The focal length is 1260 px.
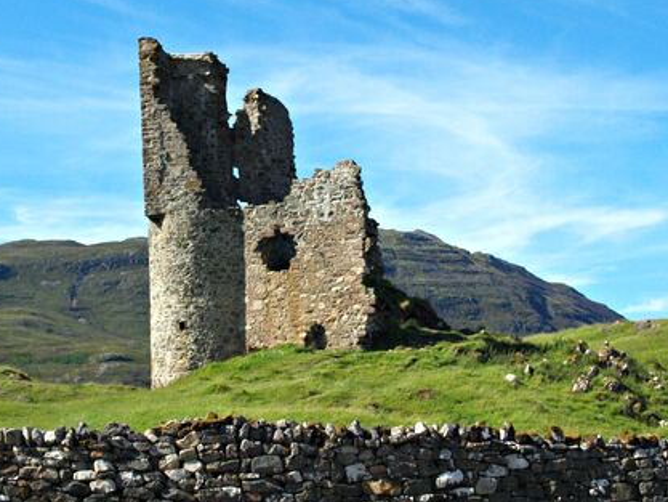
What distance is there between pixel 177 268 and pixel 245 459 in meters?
26.3

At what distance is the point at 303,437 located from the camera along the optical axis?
20230mm

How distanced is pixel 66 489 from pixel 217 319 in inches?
1021

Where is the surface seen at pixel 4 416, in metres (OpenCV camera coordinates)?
(-8.76, 4.38, 33.23)

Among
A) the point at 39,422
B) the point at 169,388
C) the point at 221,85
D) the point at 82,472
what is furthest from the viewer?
the point at 221,85

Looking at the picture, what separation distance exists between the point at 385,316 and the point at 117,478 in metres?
23.8

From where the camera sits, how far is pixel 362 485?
66.6ft

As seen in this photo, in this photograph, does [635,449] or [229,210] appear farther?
[229,210]

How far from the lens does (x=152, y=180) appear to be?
4644 centimetres

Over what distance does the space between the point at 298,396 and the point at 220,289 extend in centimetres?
1165

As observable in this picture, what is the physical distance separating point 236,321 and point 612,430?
19126 mm

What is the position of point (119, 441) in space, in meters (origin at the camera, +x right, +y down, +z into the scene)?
(-3.38, 3.00, 19.74)

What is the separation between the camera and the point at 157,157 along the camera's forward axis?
4639 cm

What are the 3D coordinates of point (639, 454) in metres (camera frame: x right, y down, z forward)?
(5.33, 3.55, 22.19)

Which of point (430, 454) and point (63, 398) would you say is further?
point (63, 398)

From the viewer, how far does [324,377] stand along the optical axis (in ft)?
122

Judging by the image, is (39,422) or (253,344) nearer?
(39,422)

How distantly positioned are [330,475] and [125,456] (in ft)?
10.7

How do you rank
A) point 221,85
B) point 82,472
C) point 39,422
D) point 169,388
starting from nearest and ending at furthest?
point 82,472 < point 39,422 < point 169,388 < point 221,85

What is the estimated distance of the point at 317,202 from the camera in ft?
143

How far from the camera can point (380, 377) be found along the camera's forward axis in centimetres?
3608

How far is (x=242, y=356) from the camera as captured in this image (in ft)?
142

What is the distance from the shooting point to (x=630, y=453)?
22.2 meters
